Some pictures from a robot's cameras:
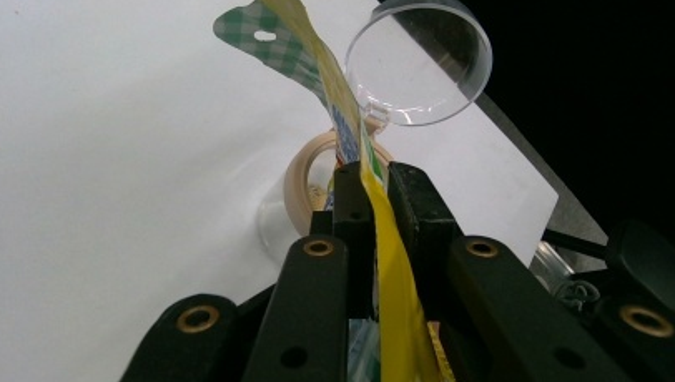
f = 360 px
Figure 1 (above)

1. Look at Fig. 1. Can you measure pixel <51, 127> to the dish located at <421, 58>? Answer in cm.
24.6 cm
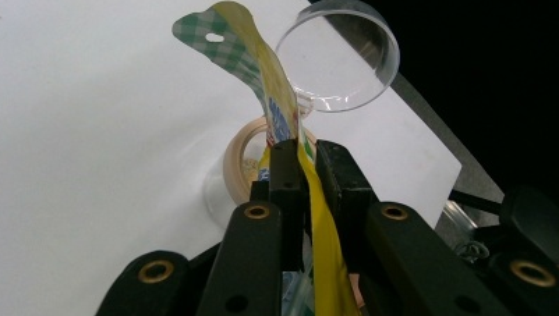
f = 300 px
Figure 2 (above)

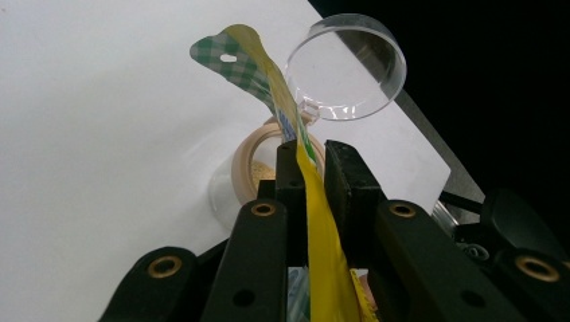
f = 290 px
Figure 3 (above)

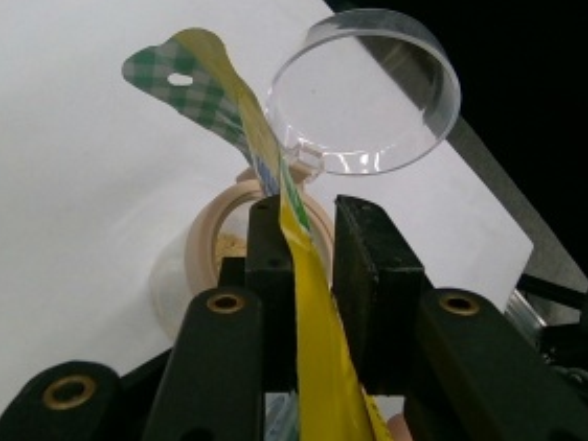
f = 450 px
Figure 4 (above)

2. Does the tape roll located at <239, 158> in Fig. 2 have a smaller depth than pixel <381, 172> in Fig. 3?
yep
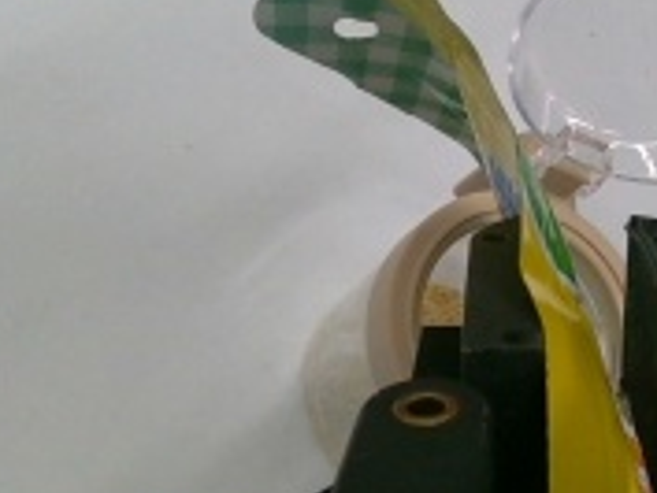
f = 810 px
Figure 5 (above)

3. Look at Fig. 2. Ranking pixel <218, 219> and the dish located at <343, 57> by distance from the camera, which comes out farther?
pixel <218, 219>
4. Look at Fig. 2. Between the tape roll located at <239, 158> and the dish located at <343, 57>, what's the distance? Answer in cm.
9.8 cm
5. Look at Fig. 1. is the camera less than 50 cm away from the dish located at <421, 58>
yep
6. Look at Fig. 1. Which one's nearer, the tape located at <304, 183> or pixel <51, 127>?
the tape located at <304, 183>
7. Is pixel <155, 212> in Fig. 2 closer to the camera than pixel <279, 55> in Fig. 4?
yep
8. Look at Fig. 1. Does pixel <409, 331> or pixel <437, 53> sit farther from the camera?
pixel <437, 53>
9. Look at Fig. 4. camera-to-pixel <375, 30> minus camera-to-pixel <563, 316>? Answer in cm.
-120.4 cm
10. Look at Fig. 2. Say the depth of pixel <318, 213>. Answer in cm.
8.3 cm
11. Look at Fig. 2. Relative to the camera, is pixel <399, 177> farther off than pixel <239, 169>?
yep
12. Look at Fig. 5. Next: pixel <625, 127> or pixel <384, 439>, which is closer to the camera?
pixel <384, 439>
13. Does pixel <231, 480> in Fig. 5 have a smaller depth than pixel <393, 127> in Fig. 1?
yep
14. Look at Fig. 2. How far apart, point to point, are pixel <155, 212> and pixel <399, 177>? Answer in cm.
29.5 cm
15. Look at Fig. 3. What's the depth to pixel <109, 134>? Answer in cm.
25.2 cm
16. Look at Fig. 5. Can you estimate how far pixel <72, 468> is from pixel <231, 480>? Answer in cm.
4.6 cm
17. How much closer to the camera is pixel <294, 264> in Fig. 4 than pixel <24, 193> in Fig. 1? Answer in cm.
13.6 cm
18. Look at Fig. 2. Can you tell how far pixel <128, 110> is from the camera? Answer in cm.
27.4 cm
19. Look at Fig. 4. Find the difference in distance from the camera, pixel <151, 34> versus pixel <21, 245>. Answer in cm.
8.3 cm
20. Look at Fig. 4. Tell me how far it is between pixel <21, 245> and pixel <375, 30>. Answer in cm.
21.2 cm
